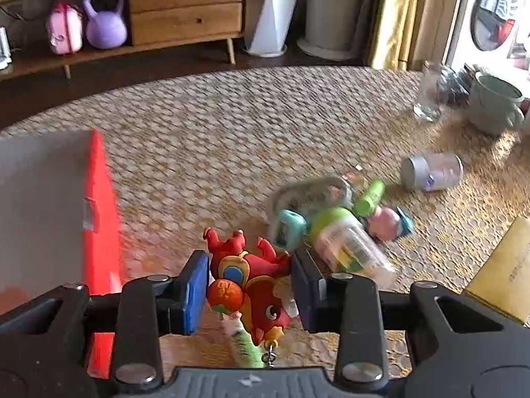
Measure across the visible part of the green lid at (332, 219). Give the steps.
Real size ≈ 3.8 cm
Opposite edges: (310, 229), (350, 212)
Size in the image = √((350 − 310)² + (229 − 212)²) = 43 px
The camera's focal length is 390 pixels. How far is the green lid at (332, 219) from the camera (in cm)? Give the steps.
Distance from the camera = focal length × real size ÷ size in the image = 390 × 3.8 ÷ 43 = 34.5 cm
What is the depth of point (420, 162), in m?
0.401
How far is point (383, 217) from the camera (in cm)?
34.4
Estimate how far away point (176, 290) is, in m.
0.101
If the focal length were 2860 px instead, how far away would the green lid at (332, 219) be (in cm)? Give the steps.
Distance from the camera = focal length × real size ÷ size in the image = 2860 × 3.8 ÷ 43 = 252.7 cm
